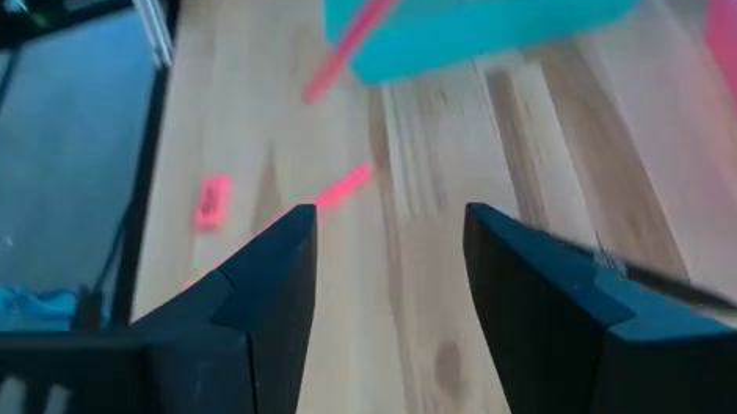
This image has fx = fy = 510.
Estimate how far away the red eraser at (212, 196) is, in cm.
46.2
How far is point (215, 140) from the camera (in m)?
0.48
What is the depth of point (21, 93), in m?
2.05
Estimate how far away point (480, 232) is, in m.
0.10
